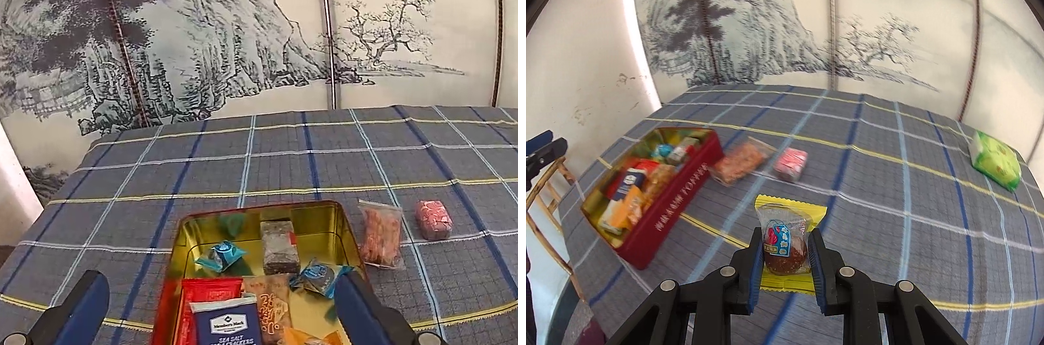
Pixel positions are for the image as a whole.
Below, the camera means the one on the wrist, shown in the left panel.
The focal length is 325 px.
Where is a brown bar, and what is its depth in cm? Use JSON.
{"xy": [279, 251], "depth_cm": 31.8}
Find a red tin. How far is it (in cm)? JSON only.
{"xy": [348, 245], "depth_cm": 30.8}
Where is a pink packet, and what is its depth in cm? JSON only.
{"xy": [437, 219], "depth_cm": 30.9}
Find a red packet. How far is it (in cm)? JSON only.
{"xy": [195, 329], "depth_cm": 26.9}
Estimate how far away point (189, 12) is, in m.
0.669
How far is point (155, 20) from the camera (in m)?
0.680
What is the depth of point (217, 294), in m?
0.301
